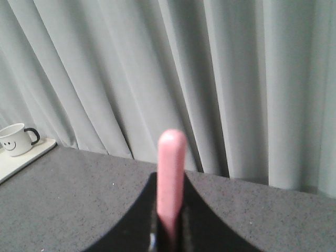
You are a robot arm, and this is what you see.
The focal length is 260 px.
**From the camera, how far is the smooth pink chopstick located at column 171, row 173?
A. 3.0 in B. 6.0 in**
A.

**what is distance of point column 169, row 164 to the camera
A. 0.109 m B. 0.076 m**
B.

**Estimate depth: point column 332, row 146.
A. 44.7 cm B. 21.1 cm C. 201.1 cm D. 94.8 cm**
A.

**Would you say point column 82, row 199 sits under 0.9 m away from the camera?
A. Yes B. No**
A.

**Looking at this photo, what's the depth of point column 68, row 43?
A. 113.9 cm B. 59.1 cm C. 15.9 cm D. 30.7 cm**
B.

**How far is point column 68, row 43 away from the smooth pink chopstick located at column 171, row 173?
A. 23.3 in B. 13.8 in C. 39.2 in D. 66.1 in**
A.

